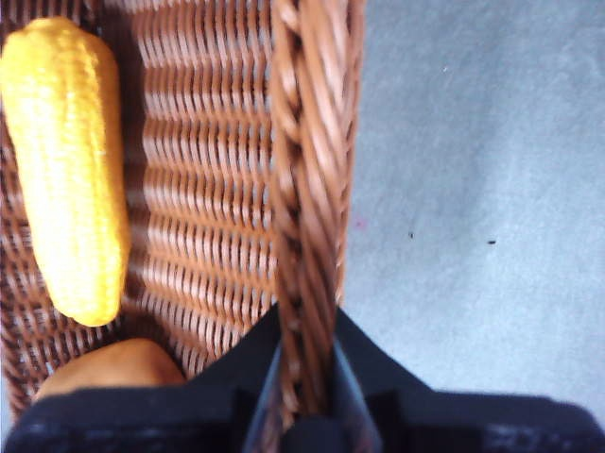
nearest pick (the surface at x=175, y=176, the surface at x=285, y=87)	the surface at x=285, y=87
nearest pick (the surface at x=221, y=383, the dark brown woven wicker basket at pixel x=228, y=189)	the surface at x=221, y=383
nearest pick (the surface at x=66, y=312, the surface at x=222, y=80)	the surface at x=222, y=80
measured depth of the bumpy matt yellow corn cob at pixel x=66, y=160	7 inches
